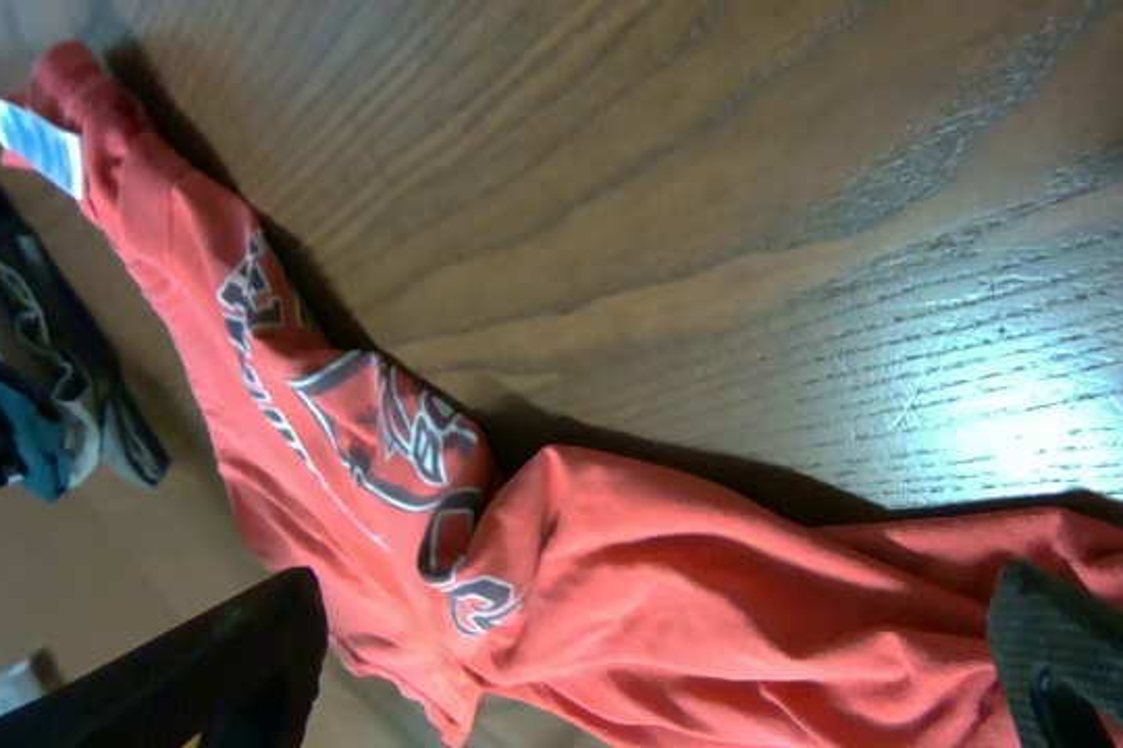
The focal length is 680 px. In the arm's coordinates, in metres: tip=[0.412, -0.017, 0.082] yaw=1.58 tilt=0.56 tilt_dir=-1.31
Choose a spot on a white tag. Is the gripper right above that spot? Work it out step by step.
White tag: pixel (48, 146)
Where the gripper would land: (855, 337)
Gap right in the picture ≈ -0.354 m
Gap up in the picture ≈ 0.006 m
Picture right, in the arm's axes = (cos(yaw), sin(yaw)) = (cos(1.58), sin(1.58)) = (-0.009, 1.000)
Picture up, in the arm's axes = (-sin(yaw), cos(yaw)) = (-1.000, -0.009)
Move = gap right * picture right + gap up * picture up = -0.354 * (-0.009, 1.000) + 0.006 * (-1.000, -0.009) = (-0.003, -0.354) m
Target = tip + move = (0.412, -0.017) + (-0.003, -0.354) = (0.409, -0.371) m
Distance to move = sqrt((-0.003)^2 + (-0.354)^2) = 0.354 m
Lined up (within 0.02 m)? 0.354 >= 0.02, so no
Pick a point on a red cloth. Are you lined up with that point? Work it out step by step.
Red cloth: pixel (631, 603)
Where the gripper would land: (855, 337)
Gap right in the picture ≈ -0.059 m
Gap up in the picture ≈ -0.121 m
Picture right, in the arm's axes = (cos(yaw), sin(yaw)) = (cos(1.58), sin(1.58)) = (-0.009, 1.000)
Picture up, in the arm's axes = (-sin(yaw), cos(yaw)) = (-1.000, -0.009)
Move = gap right * picture right + gap up * picture up = -0.059 * (-0.009, 1.000) + (-0.121) * (-1.000, -0.009) = (0.122, -0.058) m
Target = tip + move = (0.412, -0.017) + (0.122, -0.058) = (0.534, -0.075) m
Distance to move = sqrt(0.122^2 + (-0.058)^2) = 0.135 m
Lined up (within 0.02 m)? 0.135 >= 0.02, so no
